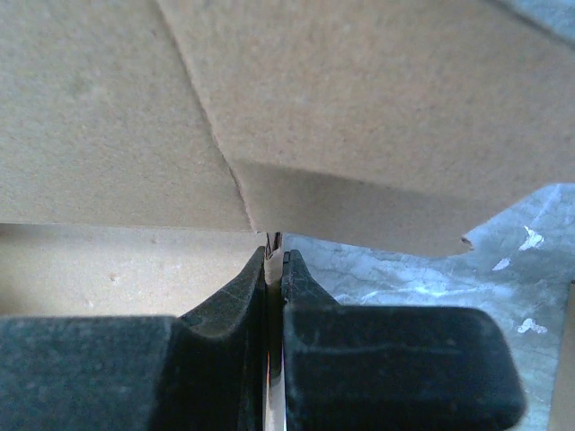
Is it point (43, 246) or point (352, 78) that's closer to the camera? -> point (352, 78)
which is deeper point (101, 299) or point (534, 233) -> point (101, 299)
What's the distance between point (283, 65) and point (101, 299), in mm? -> 160
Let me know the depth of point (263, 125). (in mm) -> 84
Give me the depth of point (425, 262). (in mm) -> 166
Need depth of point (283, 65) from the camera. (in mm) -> 71
